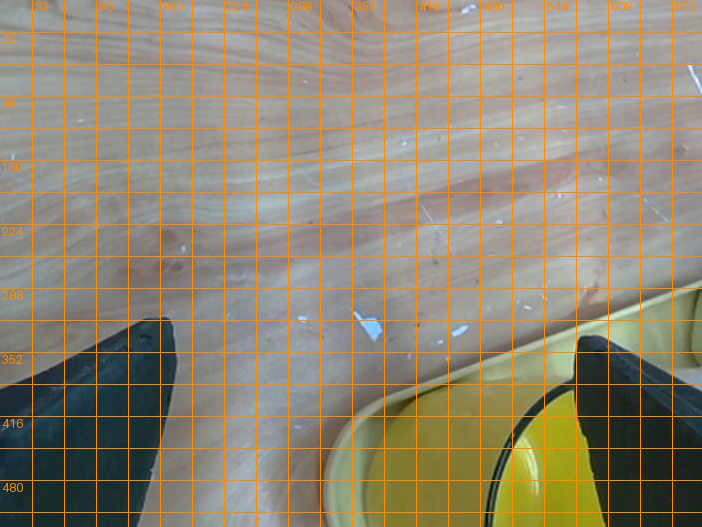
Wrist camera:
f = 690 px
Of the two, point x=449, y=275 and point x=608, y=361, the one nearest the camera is point x=608, y=361.
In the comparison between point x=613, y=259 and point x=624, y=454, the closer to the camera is point x=624, y=454.
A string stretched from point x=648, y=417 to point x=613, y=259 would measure 0.241 metres.
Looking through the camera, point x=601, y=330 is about 0.316 metres away.
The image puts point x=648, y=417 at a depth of 0.105 metres.
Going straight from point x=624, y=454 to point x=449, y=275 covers 0.177 metres.
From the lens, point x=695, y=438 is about 0.090 metres away.
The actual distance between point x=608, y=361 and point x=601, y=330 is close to 0.204 metres.
